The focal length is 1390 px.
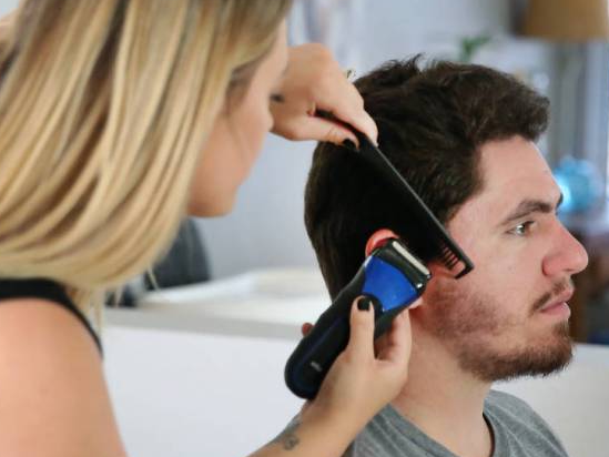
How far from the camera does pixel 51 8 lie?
86 centimetres

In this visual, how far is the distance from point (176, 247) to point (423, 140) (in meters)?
1.97

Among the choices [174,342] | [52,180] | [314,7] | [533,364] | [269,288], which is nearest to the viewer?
[52,180]

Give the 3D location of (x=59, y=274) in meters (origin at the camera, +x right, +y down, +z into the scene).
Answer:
(-0.14, 0.03, 0.83)

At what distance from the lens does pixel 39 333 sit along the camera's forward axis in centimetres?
81

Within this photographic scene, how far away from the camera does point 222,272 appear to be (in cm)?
370

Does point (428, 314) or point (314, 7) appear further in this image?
point (314, 7)

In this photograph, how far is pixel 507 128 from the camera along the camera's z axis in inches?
52.0

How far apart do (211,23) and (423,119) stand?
472 millimetres

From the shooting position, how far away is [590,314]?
5.52 metres

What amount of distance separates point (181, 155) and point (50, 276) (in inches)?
4.2

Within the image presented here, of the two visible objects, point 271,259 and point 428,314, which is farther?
point 271,259

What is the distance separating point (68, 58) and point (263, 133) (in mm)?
153

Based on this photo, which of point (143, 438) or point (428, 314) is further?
point (143, 438)

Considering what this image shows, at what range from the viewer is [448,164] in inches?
50.8

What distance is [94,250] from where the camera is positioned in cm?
83

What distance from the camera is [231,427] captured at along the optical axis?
1892 millimetres

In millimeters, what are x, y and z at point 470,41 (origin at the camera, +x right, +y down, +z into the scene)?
(570, -639, 4787)

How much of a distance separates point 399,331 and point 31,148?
362 millimetres

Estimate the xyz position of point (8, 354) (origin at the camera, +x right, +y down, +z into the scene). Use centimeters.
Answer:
(-17, 7, 80)

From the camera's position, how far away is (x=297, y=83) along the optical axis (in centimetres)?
111

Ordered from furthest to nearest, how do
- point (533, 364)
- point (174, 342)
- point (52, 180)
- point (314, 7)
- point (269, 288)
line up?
point (314, 7), point (269, 288), point (174, 342), point (533, 364), point (52, 180)

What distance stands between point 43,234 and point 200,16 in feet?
0.53
